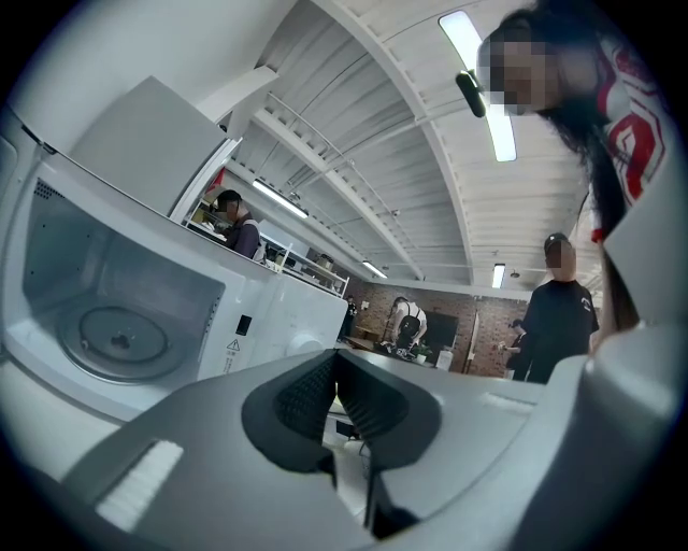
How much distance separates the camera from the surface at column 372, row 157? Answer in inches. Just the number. 67.1
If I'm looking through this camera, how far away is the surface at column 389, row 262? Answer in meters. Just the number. 4.059
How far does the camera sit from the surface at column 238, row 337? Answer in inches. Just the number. 5.5
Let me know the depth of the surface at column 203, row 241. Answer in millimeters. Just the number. 118
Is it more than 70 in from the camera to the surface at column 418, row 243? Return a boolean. true
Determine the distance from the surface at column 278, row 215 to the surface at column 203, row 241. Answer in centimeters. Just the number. 366.6
